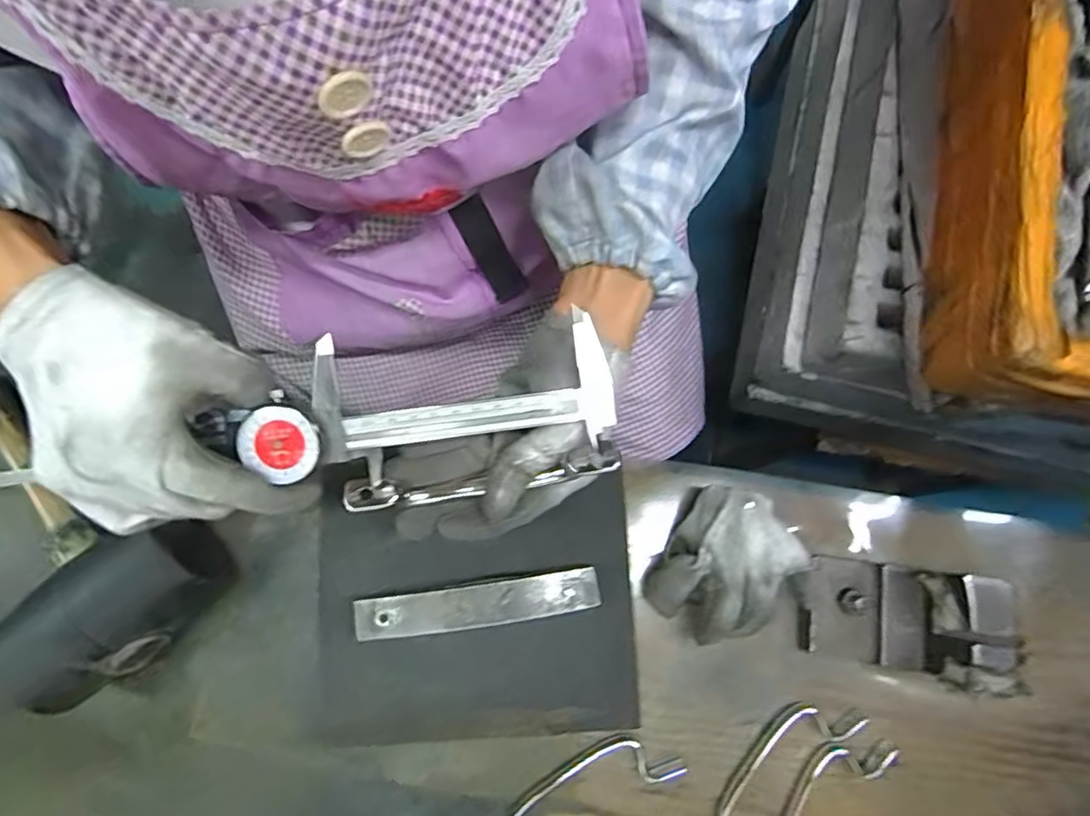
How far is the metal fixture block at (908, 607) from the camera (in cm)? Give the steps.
Edges: (797, 609), (1022, 640)
Actual size ≈ 13.8 cm
Size in pixels = √((1022 − 797)² + (640 − 609)²) = 227 px
Focal length ≈ 590 px
Distance from the camera = focal length × actual size ÷ size in pixels = 590 × 13.8 ÷ 227 = 35.9 cm
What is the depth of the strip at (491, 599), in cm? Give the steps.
Edges: (354, 623), (599, 588)
Actual size ≈ 14.9 cm
Size in pixels = √((599 − 354)² + (623 − 588)²) = 247 px
Distance from the camera = focal length × actual size ÷ size in pixels = 590 × 14.9 ÷ 247 = 35.6 cm
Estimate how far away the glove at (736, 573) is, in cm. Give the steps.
Edges: (761, 494), (668, 618)
Actual size ≈ 9.8 cm
Size in pixels = √((761 − 668)² + (618 − 494)²) = 155 px
Distance from the camera = focal length × actual size ÷ size in pixels = 590 × 9.8 ÷ 155 = 37.3 cm
